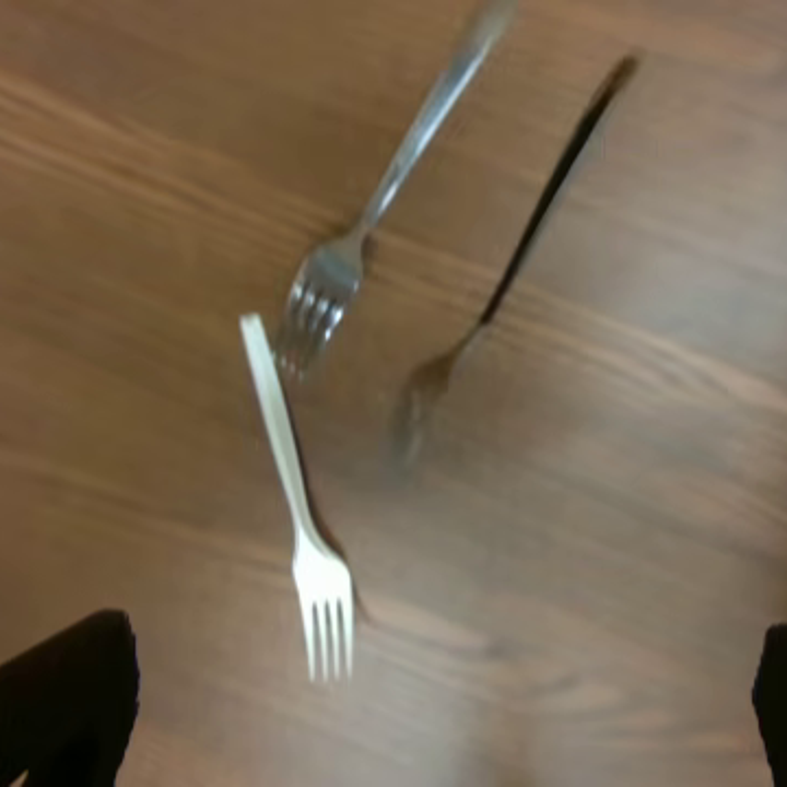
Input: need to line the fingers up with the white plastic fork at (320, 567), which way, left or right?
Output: left
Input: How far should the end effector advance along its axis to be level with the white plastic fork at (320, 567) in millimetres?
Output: 197 mm
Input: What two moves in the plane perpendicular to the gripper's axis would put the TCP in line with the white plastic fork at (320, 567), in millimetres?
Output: left 62 mm, then down 150 mm
